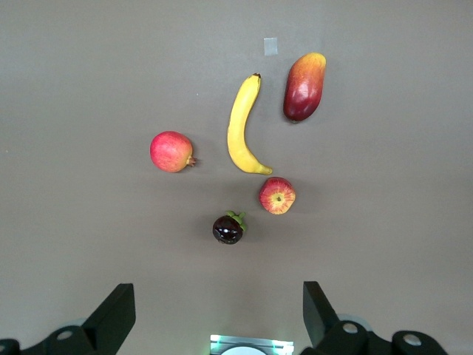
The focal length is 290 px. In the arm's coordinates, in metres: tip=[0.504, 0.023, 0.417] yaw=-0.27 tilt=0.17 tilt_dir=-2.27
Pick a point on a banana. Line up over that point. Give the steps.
Banana: at (242, 155)
Going straight down, the gripper lands at: (247, 163)
Gap right in the image ≈ -0.010 m
Gap up in the image ≈ 0.017 m
Image right, in the arm's axes = (cos(yaw), sin(yaw)) = (cos(-0.27), sin(-0.27)) = (0.964, -0.267)
Image up, in the arm's axes = (-sin(yaw), cos(yaw)) = (0.267, 0.964)
Move = gap right × image right + gap up × image up = -0.010 × (0.964, -0.267) + 0.017 × (0.267, 0.964) = (-0.005, 0.019) m
Target = tip + move = (0.504, 0.023) + (-0.005, 0.019) = (0.499, 0.042) m
Distance to move = √((-0.005)² + 0.019²) = 0.01965 m
Lined up before moving (within 0.02 m)? 0.01965 < 0.02, so yes
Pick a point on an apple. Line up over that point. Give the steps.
Apple: at (276, 192)
Going straight down, the gripper lands at: (247, 163)
Gap right in the image ≈ 0.055 m
Gap up in the image ≈ -0.048 m
Image right, in the arm's axes = (cos(yaw), sin(yaw)) = (cos(-0.27), sin(-0.27)) = (0.964, -0.267)
Image up, in the arm's axes = (-sin(yaw), cos(yaw)) = (0.267, 0.964)
Move = gap right × image right + gap up × image up = 0.055 × (0.964, -0.267) + (-0.048) × (0.267, 0.964) = (0.040, -0.061) m
Target = tip + move = (0.504, 0.023) + (0.040, -0.061) = (0.544, -0.038) m
Distance to move = √(0.040² + (-0.061)²) = 0.073 m
Lined up before moving (within 0.02 m)? 0.073 ≥ 0.02, so no
